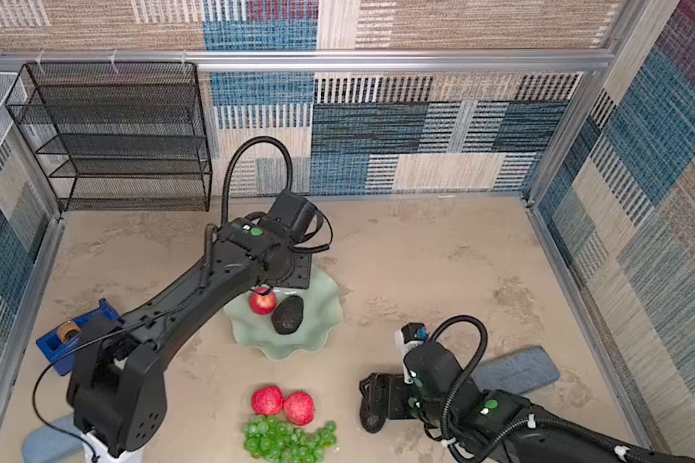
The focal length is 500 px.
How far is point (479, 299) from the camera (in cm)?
104.8
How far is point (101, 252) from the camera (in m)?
1.144
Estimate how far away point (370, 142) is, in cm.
115.4
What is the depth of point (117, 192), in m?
1.251
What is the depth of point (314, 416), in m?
0.880
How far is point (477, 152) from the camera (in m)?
1.188
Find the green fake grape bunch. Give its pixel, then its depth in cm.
(272, 438), 82.7 cm
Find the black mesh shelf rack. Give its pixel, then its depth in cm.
(110, 135), 113.1 cm
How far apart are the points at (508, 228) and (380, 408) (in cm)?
62.8
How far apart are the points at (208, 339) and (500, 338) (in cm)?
57.9
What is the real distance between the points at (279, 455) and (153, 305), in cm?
40.5
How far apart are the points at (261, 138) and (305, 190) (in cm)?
51.4
